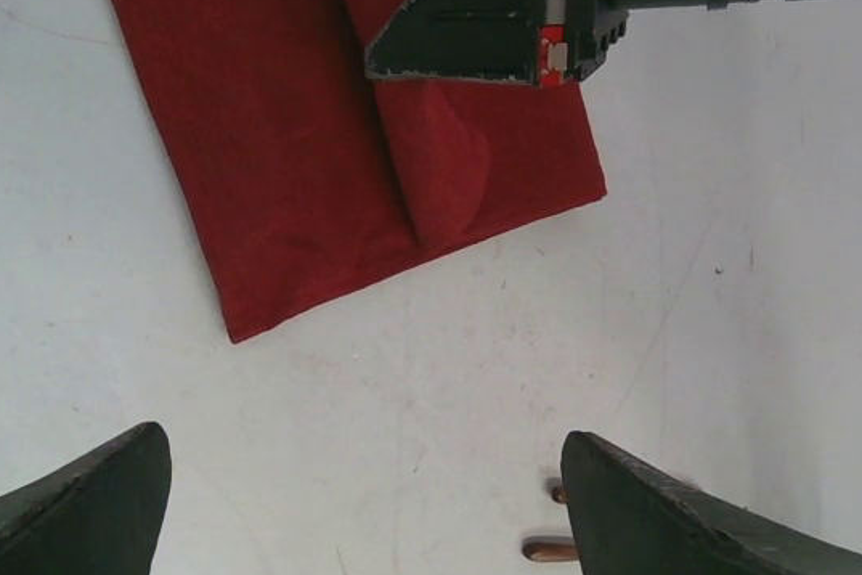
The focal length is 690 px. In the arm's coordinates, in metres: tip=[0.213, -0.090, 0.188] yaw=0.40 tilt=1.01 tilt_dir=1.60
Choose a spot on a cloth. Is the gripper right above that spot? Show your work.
Cloth: pixel (347, 175)
Spot straight below the gripper: (155, 415)
Error right in the picture ≈ 0.094 m
Error up in the picture ≈ 0.120 m
Picture right, in the arm's axes = (cos(yaw), sin(yaw)) = (cos(0.40), sin(0.40)) = (0.921, 0.389)
Picture up, in the arm's axes = (-sin(yaw), cos(yaw)) = (-0.389, 0.921)
Move = error right * picture right + error up * picture up = 0.094 * (0.921, 0.389) + 0.120 * (-0.389, 0.921) = (0.040, 0.147) m
Goal = tip + move = (0.213, -0.090) + (0.040, 0.147) = (0.253, 0.057) m
Length of the move = sqrt(0.040^2 + 0.147^2) = 0.152 m
Lined up (within 0.02 m)? 0.152 >= 0.02, so no
